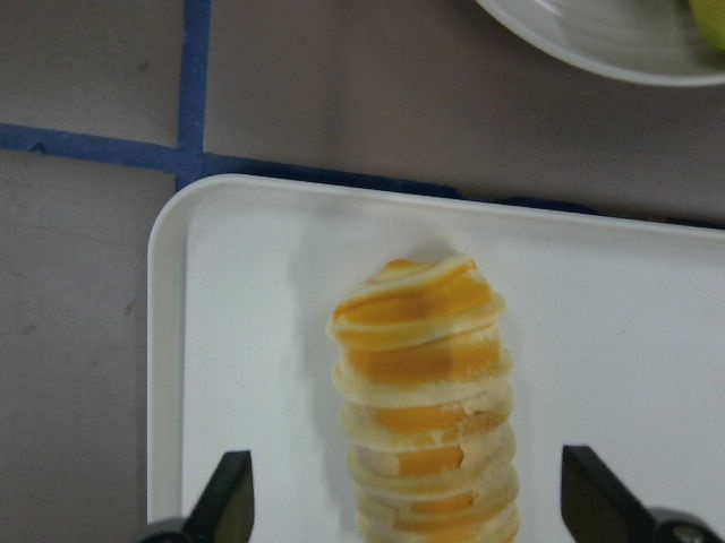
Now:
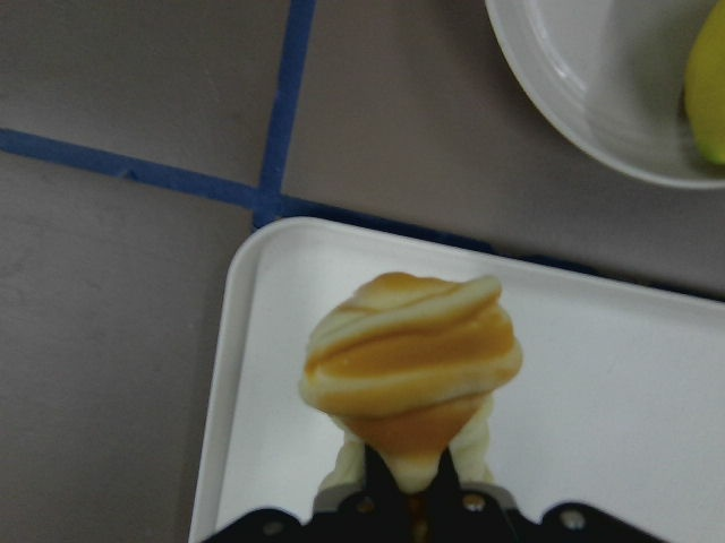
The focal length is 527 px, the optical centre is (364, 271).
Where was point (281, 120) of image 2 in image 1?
[193, 65]
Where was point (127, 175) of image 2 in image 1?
[35, 149]
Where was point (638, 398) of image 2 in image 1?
[664, 365]
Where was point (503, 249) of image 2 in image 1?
[474, 194]
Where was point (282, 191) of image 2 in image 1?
[205, 149]
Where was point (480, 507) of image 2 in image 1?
on the gripper
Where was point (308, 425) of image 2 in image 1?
[271, 420]
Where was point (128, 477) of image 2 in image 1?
[85, 487]
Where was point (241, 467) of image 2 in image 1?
[203, 471]
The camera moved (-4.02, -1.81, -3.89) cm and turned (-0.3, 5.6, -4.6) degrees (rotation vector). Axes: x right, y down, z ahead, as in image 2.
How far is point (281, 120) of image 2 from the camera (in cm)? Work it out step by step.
Match in image 1: (193, 65)
Lens distortion: small
With the camera's turn undone = (193, 65) rotated by (0.3, -5.6, 4.6) degrees = (152, 39)
Shift in x = 152 - 281 = -129 px
Pixels from centre = 152 - 364 = -212 px
Depth = (focal length * move right - pixels from centre * move ahead) / shift = (527 * (-4.02) - (-212) * (-3.89)) / (-129) = (-2118.54 - 824.68) / (-129) = -2943.22 / (-129) = 22.8 cm
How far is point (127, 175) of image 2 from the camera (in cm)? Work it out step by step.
Match in image 1: (35, 149)
Lens distortion: small
With the camera's turn undone = (35, 149) rotated by (0.3, -5.6, 4.6) degrees = (-30, 108)
Shift in x = -30 - 127 = -157 px
Pixels from centre = -30 - 364 = -394 px
Depth = (focal length * move right - pixels from centre * move ahead) / shift = (527 * (-4.02) - (-394) * (-3.89)) / (-157) = (-2118.54 - 1532.66) / (-157) = -3651.2 / (-157) = 23.3 cm
